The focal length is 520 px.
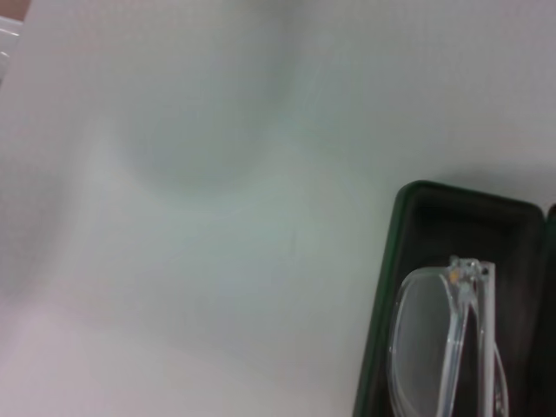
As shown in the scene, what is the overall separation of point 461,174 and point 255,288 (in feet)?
0.369

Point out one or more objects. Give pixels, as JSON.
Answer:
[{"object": "glasses", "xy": [427, 347]}]

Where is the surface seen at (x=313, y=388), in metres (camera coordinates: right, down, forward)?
(0.013, 0.082, 0.244)

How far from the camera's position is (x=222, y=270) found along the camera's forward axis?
24.4 cm

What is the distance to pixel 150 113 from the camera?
9.68 inches

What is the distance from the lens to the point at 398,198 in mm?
251

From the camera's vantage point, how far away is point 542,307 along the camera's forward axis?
0.247 meters

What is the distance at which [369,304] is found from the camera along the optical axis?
24.9 centimetres

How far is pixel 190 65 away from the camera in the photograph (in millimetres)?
248

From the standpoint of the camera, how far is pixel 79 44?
0.246 meters

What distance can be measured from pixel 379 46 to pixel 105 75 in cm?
12.9

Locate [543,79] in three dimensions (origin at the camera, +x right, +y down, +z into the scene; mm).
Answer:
(127, -64, 260)

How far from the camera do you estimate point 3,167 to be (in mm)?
240

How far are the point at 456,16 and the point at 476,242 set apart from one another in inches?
4.33

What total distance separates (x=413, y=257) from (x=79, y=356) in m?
0.158
